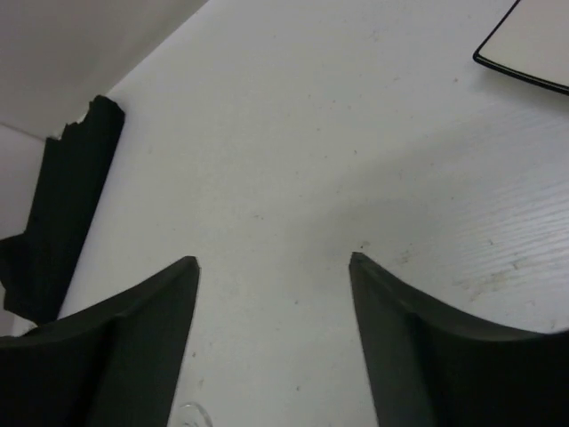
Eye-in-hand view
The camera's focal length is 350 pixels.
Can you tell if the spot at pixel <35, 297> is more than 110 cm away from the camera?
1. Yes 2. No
2
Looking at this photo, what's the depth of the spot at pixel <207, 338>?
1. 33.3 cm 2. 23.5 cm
1
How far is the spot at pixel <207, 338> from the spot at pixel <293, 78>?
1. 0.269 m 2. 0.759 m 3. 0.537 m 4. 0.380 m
1
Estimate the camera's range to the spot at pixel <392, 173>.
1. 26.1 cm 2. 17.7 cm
1
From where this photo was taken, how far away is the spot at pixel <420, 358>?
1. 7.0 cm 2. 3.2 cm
1
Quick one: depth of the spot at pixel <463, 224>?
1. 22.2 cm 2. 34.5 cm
1
